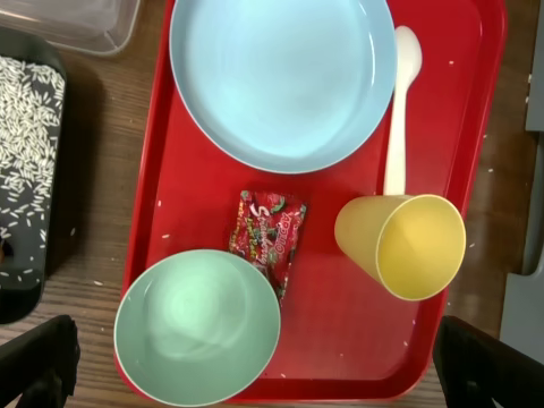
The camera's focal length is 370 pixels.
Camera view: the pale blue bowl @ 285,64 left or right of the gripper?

Looks like right.

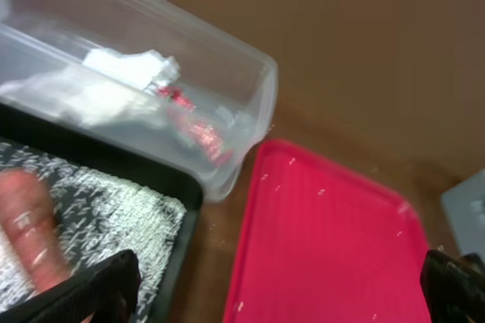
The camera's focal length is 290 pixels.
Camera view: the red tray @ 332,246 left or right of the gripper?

Looks like right.

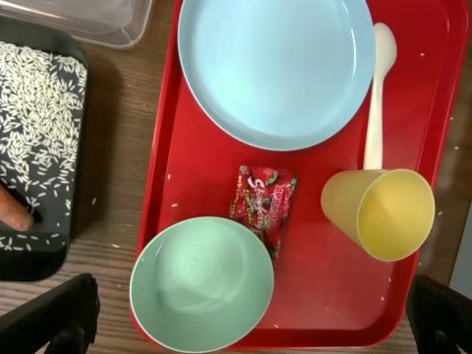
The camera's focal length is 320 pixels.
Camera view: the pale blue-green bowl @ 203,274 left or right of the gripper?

Looks like left.

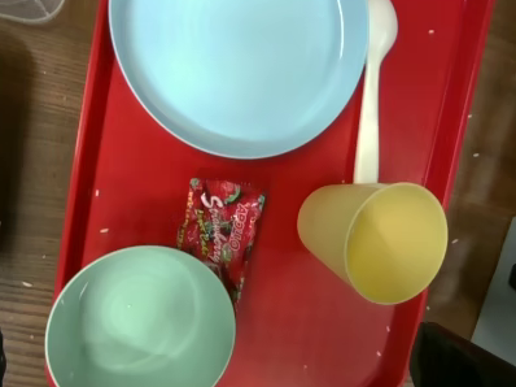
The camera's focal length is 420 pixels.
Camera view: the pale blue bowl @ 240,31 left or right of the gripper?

Looks like right.

